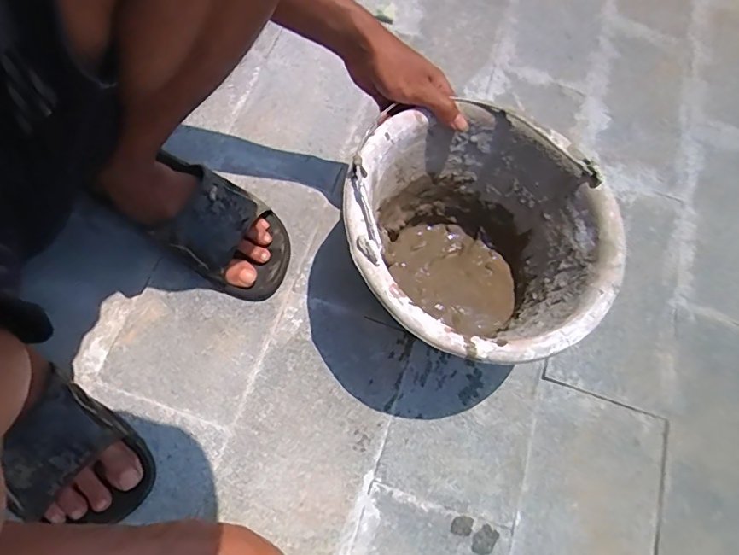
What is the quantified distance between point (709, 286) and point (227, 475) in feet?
2.066

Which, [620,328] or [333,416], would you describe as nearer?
[333,416]

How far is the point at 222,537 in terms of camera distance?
371mm

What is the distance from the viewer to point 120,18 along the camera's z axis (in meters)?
0.297

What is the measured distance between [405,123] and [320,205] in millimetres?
173

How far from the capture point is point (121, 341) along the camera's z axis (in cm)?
51.7

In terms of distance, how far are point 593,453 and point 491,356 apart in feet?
0.838

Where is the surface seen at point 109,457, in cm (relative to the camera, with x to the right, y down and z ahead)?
(-24.1, 16.7, 45.2)

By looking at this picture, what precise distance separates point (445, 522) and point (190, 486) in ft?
0.837

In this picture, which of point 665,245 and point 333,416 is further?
point 665,245

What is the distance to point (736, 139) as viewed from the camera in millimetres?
742

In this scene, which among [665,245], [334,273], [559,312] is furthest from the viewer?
[665,245]

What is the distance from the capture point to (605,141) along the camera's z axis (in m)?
0.705

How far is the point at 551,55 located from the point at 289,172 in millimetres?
466

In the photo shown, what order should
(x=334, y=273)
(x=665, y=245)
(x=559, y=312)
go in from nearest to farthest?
(x=559, y=312), (x=334, y=273), (x=665, y=245)

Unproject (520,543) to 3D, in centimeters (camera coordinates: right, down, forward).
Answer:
(15.3, 27.0, 49.5)

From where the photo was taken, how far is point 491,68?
0.747 metres

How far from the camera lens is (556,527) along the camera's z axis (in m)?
0.505

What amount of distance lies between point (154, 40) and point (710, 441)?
676 millimetres

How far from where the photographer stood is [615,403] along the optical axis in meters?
0.564

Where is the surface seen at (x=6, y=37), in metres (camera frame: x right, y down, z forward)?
(-0.227, -0.150, 0.304)

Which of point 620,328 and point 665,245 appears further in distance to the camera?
point 665,245

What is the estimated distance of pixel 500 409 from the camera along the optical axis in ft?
1.769
